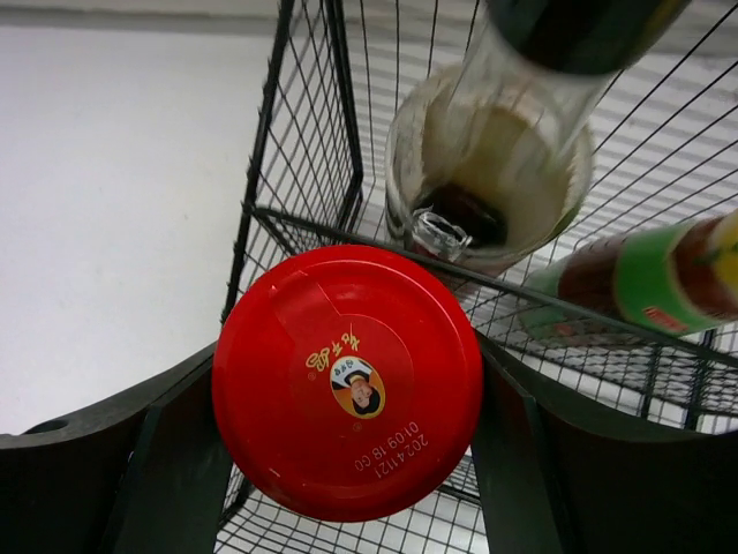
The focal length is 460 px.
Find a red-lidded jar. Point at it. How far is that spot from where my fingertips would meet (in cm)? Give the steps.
Where the fingertips would meet: at (355, 339), depth ≈ 14.9 cm
Red-lidded jar: at (347, 368), depth ≈ 10.5 cm
Forward = object depth − fingertip depth = 10.5 − 14.9 = -4.4 cm
Right of the fingertips ≈ 0.0 cm
Down from the fingertips ≈ 0.1 cm
Straight-line distance = √(forward² + right² + down²) = √((-4.4)² + 0.0² + 0.1²) = 4.4 cm
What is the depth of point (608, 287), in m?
0.18
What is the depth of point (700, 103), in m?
0.36
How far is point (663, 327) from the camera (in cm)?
16.0
